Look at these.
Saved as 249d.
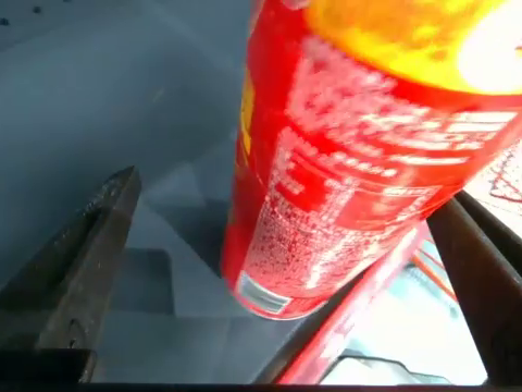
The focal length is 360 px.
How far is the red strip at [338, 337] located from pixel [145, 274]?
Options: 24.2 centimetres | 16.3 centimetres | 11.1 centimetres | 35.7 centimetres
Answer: 11.1 centimetres
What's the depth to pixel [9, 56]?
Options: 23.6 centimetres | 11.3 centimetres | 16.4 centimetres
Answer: 23.6 centimetres
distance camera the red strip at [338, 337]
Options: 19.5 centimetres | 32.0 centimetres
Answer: 19.5 centimetres
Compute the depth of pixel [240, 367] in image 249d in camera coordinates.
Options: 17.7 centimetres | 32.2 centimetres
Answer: 17.7 centimetres
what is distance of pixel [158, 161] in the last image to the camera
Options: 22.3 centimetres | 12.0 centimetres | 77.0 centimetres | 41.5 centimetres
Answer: 22.3 centimetres
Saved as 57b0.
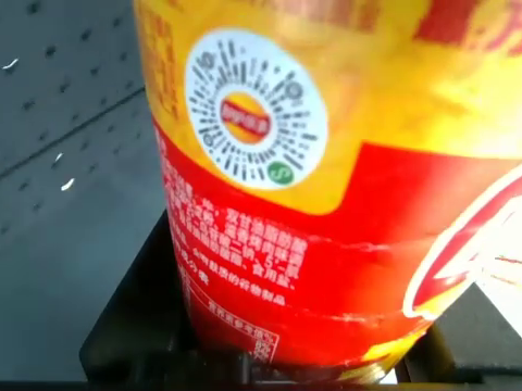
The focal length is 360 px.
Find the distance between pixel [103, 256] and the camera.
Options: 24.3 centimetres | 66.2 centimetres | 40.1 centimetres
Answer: 24.3 centimetres
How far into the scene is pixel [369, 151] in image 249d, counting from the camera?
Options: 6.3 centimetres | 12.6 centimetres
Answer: 6.3 centimetres
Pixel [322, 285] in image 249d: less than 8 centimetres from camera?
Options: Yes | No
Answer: No
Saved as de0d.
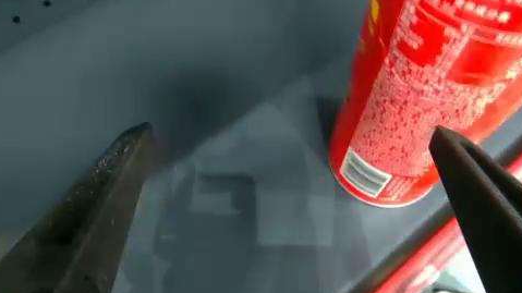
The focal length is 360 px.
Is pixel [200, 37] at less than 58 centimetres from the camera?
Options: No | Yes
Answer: Yes
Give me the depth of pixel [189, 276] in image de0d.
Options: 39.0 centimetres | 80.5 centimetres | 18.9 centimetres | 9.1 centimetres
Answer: 18.9 centimetres
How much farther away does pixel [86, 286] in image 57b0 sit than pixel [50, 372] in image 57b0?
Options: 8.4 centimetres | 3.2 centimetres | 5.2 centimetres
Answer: 3.2 centimetres
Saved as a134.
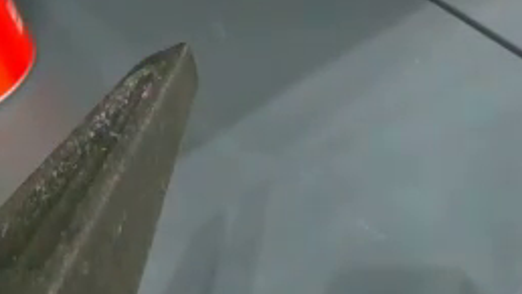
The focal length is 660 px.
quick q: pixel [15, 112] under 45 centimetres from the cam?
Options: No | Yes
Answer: Yes
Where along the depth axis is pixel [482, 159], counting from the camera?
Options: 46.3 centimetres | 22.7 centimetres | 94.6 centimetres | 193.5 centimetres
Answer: 22.7 centimetres
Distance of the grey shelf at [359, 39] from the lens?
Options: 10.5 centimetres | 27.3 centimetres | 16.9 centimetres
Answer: 27.3 centimetres
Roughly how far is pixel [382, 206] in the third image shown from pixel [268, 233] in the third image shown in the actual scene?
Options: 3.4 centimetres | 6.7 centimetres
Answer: 6.7 centimetres
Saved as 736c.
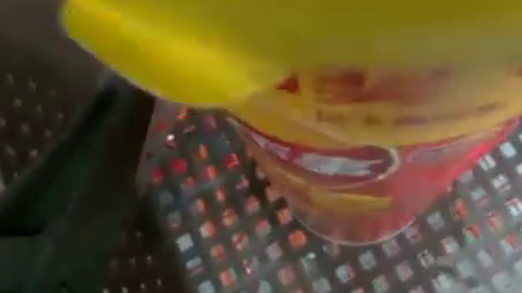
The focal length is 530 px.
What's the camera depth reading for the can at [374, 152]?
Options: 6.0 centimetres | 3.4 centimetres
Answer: 6.0 centimetres
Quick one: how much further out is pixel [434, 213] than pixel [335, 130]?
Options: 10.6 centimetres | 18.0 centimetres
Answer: 18.0 centimetres
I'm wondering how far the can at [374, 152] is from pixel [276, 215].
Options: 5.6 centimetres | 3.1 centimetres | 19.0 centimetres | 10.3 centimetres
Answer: 19.0 centimetres
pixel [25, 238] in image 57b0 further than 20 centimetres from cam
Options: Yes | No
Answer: Yes
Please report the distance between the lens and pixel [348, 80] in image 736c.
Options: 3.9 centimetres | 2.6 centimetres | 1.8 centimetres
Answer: 3.9 centimetres
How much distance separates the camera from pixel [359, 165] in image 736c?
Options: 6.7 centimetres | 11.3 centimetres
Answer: 6.7 centimetres
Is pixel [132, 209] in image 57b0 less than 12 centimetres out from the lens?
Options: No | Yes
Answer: No
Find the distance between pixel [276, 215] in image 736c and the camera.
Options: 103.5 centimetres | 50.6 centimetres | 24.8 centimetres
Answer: 24.8 centimetres
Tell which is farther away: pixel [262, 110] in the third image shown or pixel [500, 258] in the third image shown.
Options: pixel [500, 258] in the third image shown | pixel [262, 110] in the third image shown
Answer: pixel [262, 110] in the third image shown
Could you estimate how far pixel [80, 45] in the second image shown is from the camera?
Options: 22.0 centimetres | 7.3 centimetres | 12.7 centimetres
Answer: 22.0 centimetres
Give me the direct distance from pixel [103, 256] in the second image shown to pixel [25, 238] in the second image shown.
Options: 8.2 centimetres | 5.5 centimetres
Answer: 5.5 centimetres
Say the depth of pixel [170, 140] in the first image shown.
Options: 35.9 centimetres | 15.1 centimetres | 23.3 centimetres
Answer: 23.3 centimetres
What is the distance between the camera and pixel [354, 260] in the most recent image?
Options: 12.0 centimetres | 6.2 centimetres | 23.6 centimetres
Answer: 23.6 centimetres
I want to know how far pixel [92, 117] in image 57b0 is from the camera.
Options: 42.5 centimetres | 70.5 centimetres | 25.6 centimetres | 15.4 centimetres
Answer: 25.6 centimetres
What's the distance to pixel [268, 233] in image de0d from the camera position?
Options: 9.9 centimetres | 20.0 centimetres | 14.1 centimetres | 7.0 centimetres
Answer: 20.0 centimetres
